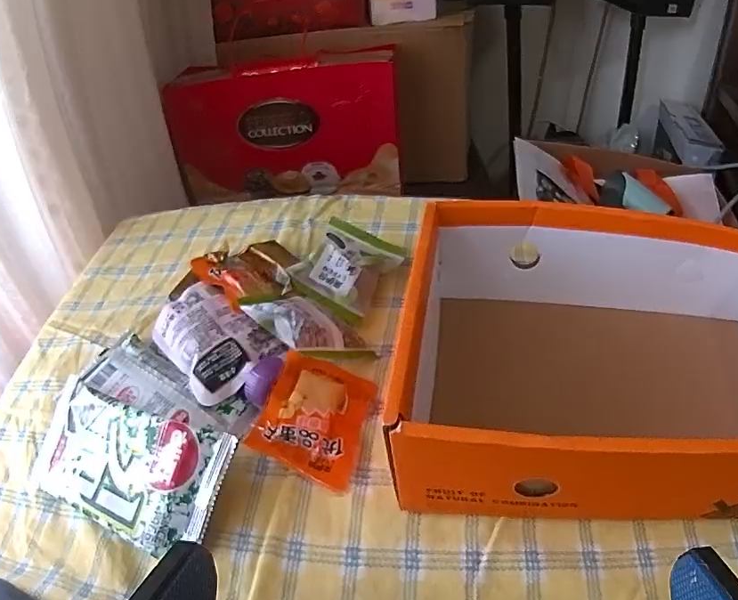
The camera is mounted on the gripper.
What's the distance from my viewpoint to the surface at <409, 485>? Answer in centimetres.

24.2 cm

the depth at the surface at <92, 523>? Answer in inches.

10.7 in

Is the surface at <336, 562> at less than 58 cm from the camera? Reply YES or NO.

YES

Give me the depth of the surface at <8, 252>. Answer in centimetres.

47.8 cm

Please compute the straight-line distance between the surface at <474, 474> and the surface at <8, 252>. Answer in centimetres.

50.9 cm

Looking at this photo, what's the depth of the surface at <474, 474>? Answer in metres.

0.223 m

